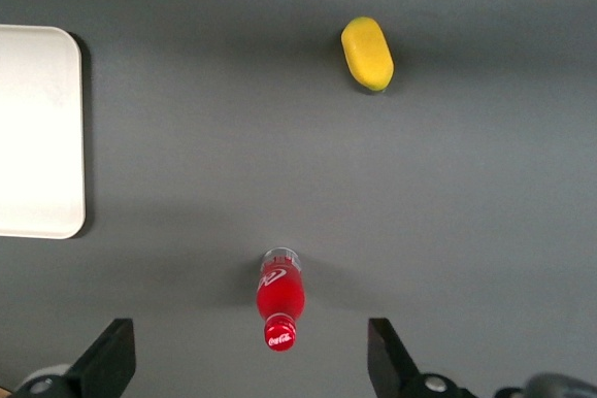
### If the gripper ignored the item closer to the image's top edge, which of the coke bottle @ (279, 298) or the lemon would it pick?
The coke bottle

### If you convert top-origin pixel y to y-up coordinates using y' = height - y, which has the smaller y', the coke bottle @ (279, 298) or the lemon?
The coke bottle

